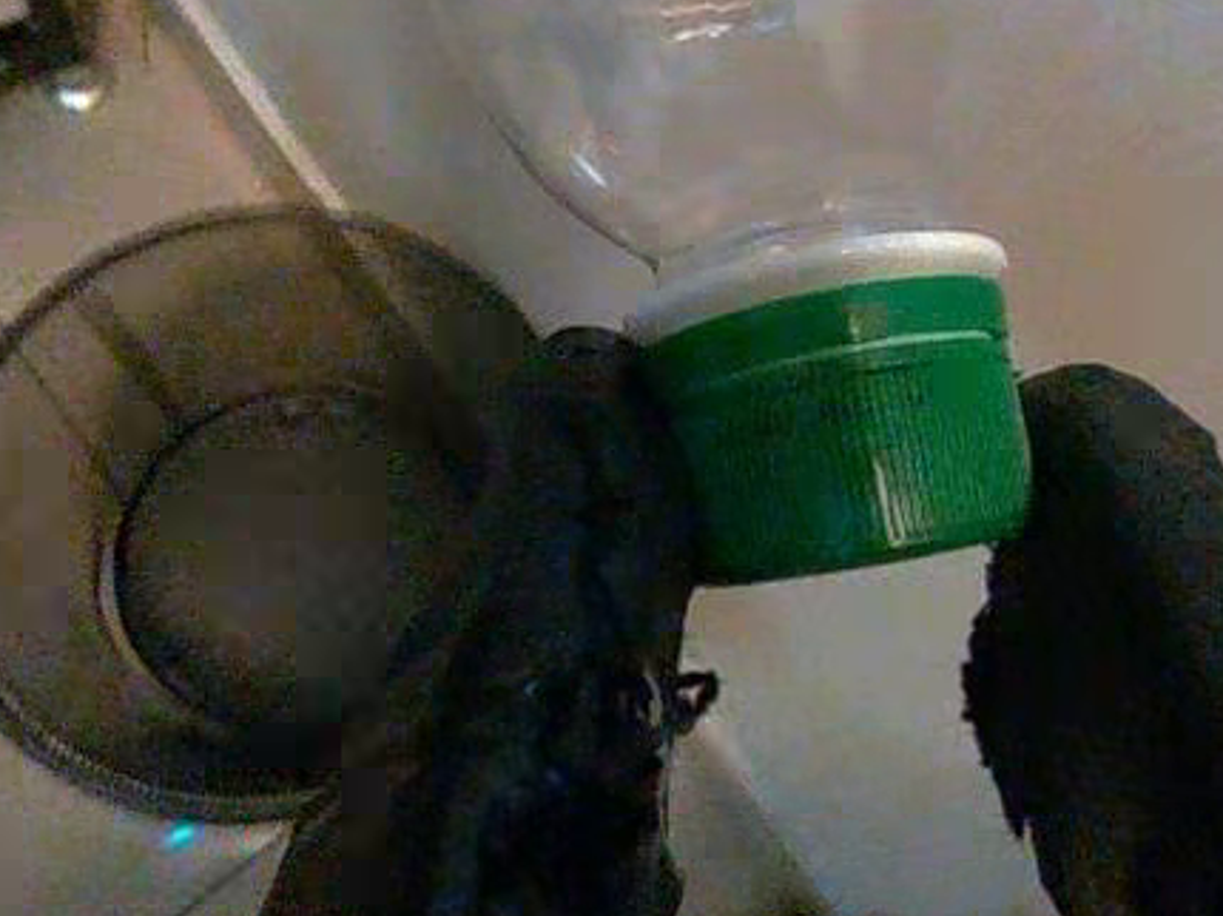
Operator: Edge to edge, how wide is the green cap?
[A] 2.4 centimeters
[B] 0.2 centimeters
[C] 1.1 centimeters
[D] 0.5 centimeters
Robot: [A] 2.4 centimeters
